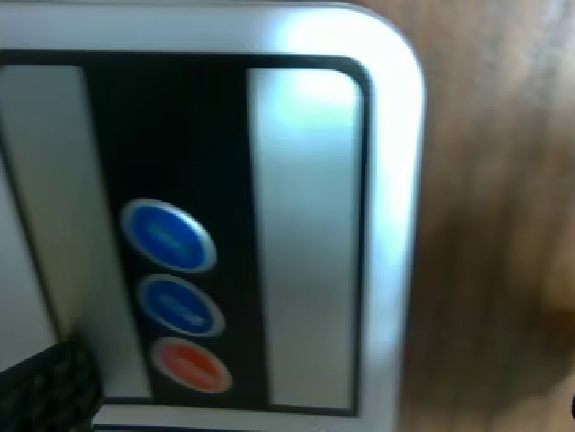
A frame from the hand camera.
Distance and direction, both horizontal and vertical, from the gripper's aim to the blue button at (167, 235) (centimetres)? No need to be exact. Reply in plain English.
Answer:
Slide 3 cm left and 3 cm up.
Would you say the scale at (128, 164) is less than 9 cm from the gripper's fingertips? Reply YES or NO.
Answer:
YES
